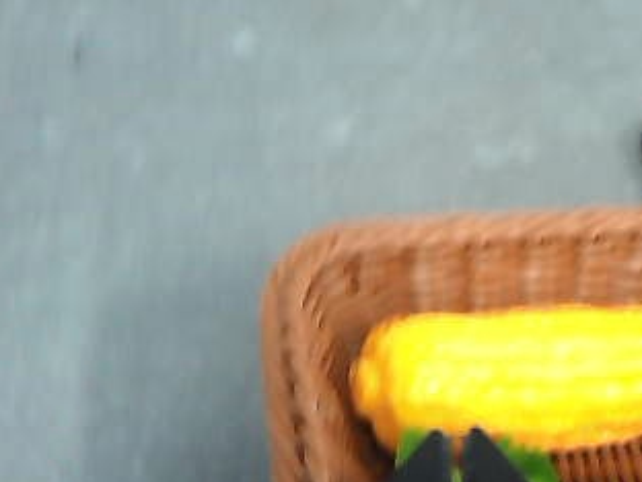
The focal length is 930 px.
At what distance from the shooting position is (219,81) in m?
0.468

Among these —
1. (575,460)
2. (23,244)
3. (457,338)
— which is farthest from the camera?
(23,244)

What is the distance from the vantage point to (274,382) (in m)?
0.267

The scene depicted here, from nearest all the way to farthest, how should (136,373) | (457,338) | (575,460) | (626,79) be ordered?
(457,338)
(575,460)
(136,373)
(626,79)

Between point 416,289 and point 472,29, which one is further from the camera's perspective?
point 472,29

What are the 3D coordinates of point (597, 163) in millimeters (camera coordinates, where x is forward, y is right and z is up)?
(436, 133, 37)

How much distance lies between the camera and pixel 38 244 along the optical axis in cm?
39.2

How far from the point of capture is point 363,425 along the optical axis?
0.978 feet

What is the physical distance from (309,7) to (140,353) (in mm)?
239

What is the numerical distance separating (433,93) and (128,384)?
21.4 centimetres

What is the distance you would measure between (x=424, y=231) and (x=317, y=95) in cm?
17.2

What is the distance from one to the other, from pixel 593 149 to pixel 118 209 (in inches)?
8.70

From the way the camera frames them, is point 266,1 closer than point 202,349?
No

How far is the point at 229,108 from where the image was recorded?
0.454 m

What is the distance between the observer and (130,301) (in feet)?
1.224

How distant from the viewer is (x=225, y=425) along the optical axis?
13.20 inches

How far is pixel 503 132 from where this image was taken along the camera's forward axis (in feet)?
1.473

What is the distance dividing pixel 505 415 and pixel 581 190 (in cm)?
17.7

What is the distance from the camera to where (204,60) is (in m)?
0.479

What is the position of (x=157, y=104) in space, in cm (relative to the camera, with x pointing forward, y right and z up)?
(45.4, -7.5, 6.4)

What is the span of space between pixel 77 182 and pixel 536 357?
22.4 cm

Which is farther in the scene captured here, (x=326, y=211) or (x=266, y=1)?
(x=266, y=1)

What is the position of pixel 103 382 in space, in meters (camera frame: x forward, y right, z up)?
(0.348, -0.075, -0.050)
